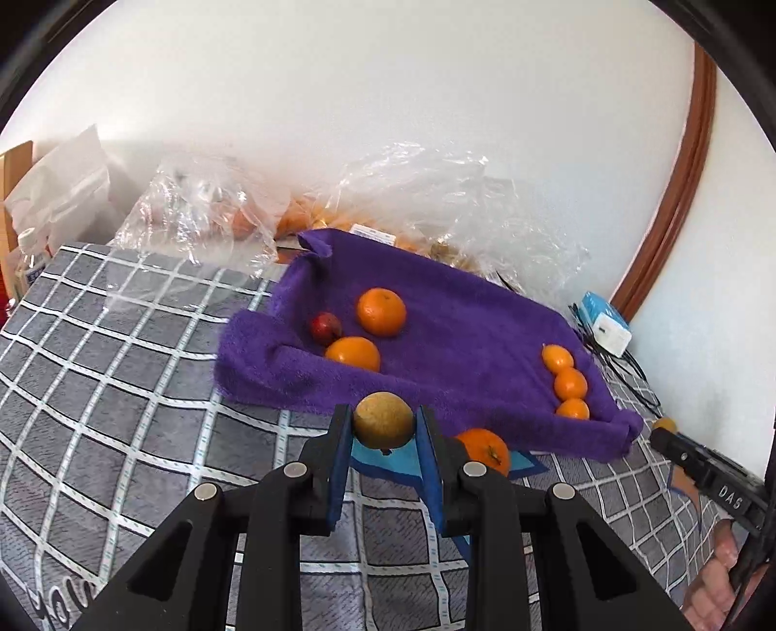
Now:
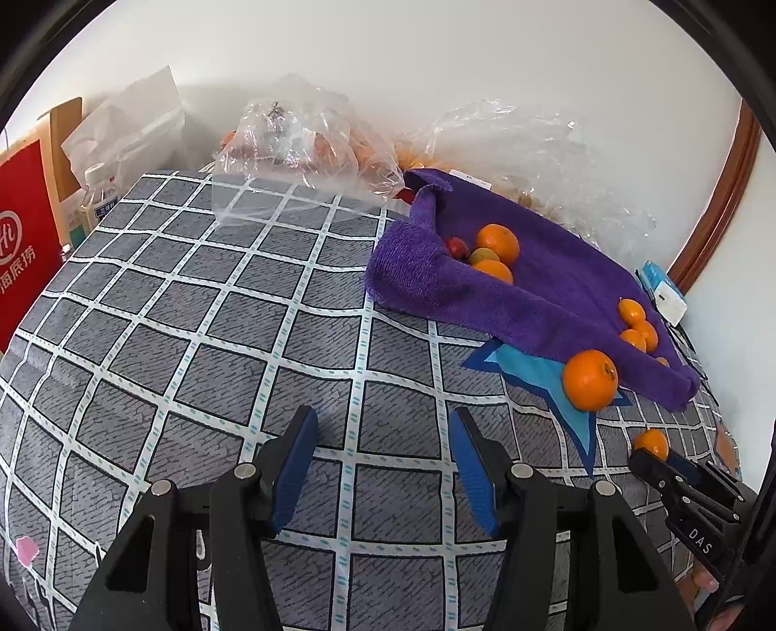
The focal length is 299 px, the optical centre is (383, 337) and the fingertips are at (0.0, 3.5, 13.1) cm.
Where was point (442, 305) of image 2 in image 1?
[293, 395]
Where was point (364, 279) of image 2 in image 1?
[214, 371]
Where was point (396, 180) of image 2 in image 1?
[273, 251]
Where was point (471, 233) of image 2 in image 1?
[360, 298]
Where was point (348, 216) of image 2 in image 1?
[226, 293]
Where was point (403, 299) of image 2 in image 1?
[249, 391]
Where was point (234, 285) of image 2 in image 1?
[111, 376]
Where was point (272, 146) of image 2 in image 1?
[166, 218]
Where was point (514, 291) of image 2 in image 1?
[368, 376]
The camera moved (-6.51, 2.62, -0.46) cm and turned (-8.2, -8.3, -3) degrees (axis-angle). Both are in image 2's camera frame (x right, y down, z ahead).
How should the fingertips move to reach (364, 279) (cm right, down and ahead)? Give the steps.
Same point in image 1: (214, 371)
Lens distortion: too large to triangulate
Depth ≈ 17.1 cm
Right of the camera = (x - centre x) * depth / focal length = (364 - 383) * 17.1 / 299 = -1.1 cm
Down from the camera = (y - centre y) * depth / focal length = (279 - 337) * 17.1 / 299 = -3.3 cm
Offset = (right, down, depth) - fingertips = (-1.1, -3.3, 17.1) - (0.0, 3.5, 13.1) = (-1.1, -6.8, 4.0) cm
Between the fingers? no
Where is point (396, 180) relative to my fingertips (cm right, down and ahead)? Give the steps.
Same point in image 1: (273, 251)
Lens distortion: too large to triangulate
Depth ≈ 22.7 cm
Right of the camera ≈ 1.1 cm
Down from the camera ≈ -13.2 cm
Offset = (right, down, depth) - fingertips = (1.1, -13.2, 22.7) - (0.0, 3.5, 13.1) = (1.1, -16.7, 9.6) cm
Between the fingers? no
